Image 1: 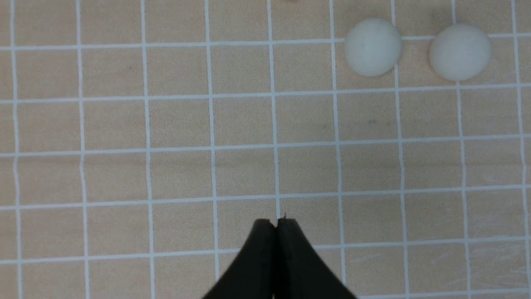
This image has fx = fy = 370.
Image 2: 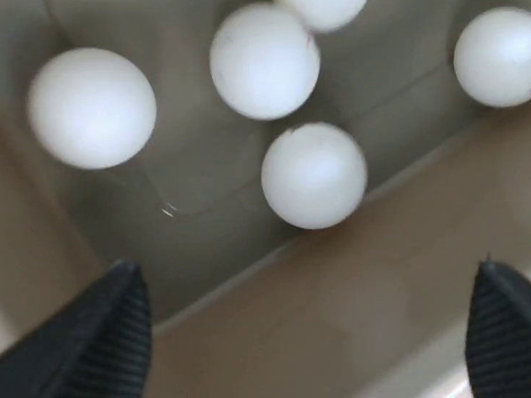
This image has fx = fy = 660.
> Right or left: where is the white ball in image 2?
left
